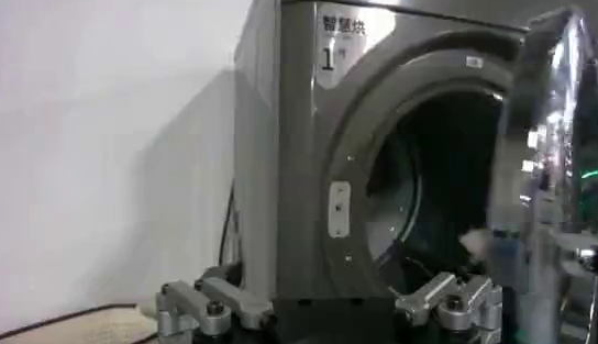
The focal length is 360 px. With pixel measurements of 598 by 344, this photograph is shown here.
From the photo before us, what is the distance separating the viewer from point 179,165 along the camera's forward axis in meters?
1.152

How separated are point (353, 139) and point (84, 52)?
0.927 meters

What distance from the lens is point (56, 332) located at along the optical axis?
853mm

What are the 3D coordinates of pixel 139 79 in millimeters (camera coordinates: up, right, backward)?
(281, -486, -1126)

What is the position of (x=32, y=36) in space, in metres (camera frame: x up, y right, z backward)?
(0.378, -0.746, -1.045)

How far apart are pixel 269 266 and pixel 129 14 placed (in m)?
0.948

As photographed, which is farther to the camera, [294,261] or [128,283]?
[128,283]

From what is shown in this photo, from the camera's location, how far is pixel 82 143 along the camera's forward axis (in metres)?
1.073

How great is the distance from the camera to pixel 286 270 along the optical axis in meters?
0.538

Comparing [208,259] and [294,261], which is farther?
[208,259]

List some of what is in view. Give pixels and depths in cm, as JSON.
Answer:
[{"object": "white wall", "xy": [89, 119], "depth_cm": 108.1}, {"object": "big dark grey-brown front-loading dryer", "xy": [288, 141], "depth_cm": 55.0}, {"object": "small pale latch plate", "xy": [339, 209], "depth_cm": 56.2}]

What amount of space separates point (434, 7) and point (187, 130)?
0.822 metres

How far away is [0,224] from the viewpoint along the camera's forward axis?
1.006m

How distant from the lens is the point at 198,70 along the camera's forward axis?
1182 millimetres

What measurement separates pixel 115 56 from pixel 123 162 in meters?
0.316

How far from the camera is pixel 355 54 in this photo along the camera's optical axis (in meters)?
0.568

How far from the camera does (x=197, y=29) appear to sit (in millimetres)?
1184
